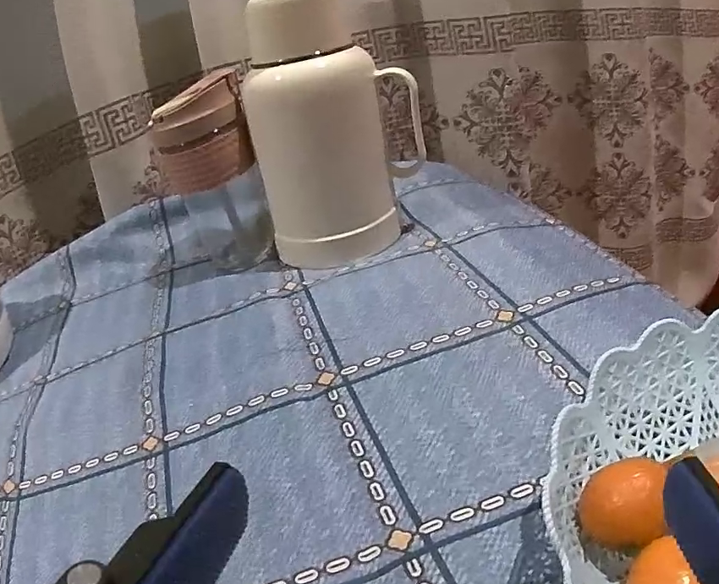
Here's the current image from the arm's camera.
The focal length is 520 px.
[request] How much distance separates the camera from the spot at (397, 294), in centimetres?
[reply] 39.4 cm
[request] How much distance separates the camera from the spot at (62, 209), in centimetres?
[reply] 60.6 cm
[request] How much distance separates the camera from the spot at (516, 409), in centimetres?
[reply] 27.3 cm
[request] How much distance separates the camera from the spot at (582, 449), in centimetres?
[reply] 19.5 cm
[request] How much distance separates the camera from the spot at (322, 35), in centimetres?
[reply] 38.9 cm
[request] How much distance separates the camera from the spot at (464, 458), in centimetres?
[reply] 25.3 cm
